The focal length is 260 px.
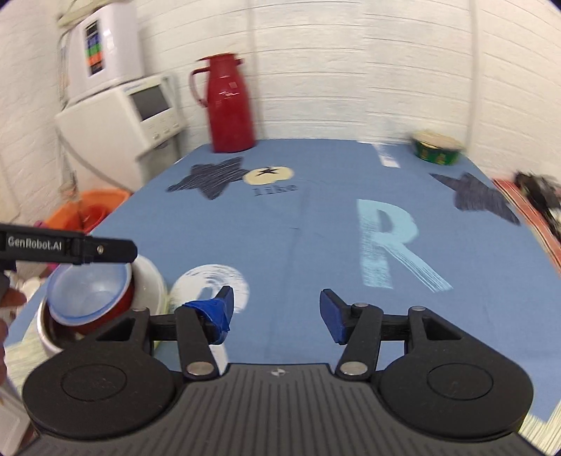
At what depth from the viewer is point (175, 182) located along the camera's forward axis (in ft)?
1.912

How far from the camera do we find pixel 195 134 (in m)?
0.839

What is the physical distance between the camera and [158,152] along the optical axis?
30.57 inches

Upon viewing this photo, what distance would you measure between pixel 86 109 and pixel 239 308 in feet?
2.598

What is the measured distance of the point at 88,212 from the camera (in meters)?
0.696

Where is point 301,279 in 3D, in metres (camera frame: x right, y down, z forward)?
(0.024, 0.059, 0.306)

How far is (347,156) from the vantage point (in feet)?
2.043

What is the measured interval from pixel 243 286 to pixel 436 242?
10.89 inches

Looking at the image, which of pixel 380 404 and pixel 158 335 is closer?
pixel 380 404

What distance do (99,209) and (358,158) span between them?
33.39 inches

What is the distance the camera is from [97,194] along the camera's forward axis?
2.511ft

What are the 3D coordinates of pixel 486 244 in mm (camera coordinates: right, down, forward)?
(321, 23, 314)

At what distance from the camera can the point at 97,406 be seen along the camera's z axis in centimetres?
3.4

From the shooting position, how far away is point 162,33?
62.8 cm

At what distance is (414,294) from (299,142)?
0.593m

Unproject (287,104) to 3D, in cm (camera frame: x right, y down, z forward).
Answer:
(2.2, -37.6, 72.4)

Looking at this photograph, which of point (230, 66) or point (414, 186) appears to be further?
point (230, 66)

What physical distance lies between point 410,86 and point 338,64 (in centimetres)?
21.8

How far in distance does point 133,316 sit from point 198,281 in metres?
0.247

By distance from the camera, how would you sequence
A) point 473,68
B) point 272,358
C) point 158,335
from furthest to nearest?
1. point 473,68
2. point 272,358
3. point 158,335

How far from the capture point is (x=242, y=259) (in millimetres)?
343

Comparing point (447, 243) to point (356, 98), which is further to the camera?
point (356, 98)

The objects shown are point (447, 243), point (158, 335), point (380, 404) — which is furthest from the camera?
point (447, 243)
